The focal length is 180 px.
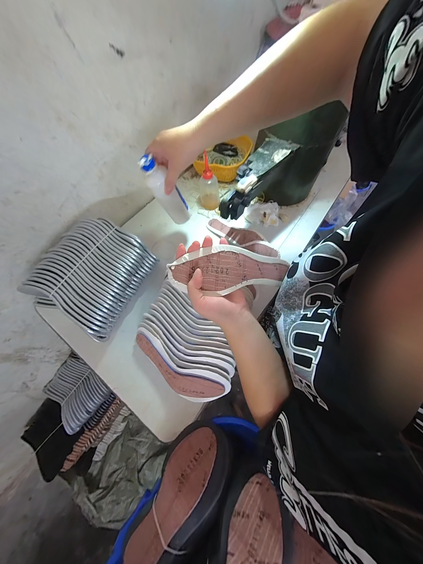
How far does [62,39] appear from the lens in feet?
0.99

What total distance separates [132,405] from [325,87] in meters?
0.62

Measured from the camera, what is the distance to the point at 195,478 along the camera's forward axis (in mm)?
299

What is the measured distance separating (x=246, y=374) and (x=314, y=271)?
0.651 ft

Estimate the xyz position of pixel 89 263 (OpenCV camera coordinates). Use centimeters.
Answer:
(-25.8, -3.8, 37.8)

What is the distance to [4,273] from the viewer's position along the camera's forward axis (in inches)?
15.61

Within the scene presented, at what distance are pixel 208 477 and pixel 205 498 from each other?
24mm

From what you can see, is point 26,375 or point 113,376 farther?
point 26,375

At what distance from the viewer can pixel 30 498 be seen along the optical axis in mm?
789

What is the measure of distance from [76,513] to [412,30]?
1620 mm

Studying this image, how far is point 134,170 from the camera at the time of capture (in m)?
0.53

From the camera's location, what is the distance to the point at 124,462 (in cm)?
88.9

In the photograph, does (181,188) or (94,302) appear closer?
(94,302)

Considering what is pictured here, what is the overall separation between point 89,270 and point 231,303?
310 mm

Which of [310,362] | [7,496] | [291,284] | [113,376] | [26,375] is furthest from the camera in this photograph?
[7,496]

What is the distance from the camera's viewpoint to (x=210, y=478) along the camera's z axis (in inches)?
11.94

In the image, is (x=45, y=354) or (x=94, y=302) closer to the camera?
(x=94, y=302)

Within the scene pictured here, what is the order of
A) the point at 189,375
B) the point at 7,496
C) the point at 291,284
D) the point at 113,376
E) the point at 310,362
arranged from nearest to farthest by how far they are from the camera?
the point at 310,362
the point at 291,284
the point at 189,375
the point at 113,376
the point at 7,496

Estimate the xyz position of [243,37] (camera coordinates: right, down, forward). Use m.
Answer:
(0.115, -0.890, 0.647)

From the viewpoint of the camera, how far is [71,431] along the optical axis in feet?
1.97

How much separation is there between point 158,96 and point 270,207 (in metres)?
0.44

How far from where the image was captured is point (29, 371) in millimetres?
580

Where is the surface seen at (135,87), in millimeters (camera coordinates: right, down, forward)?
(-182, -464, 426)
